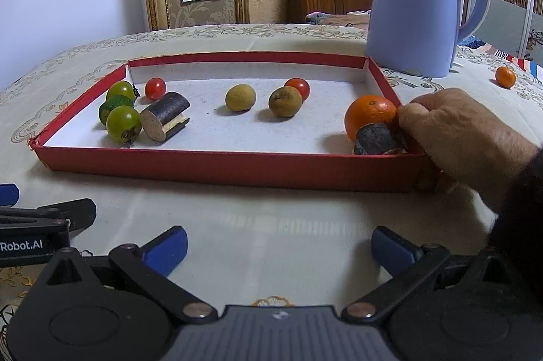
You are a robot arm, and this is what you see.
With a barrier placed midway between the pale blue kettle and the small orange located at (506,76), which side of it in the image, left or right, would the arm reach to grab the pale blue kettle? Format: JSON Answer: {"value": "left"}
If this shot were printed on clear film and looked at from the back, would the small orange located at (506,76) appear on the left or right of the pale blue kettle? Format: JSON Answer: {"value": "left"}
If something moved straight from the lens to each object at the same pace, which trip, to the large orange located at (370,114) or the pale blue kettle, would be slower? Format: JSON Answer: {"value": "the pale blue kettle"}
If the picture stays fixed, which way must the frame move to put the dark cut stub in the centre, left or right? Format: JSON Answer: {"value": "right"}
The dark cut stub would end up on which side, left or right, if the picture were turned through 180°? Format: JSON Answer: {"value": "left"}
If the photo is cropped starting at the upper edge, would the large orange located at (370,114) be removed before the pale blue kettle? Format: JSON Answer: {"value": "no"}
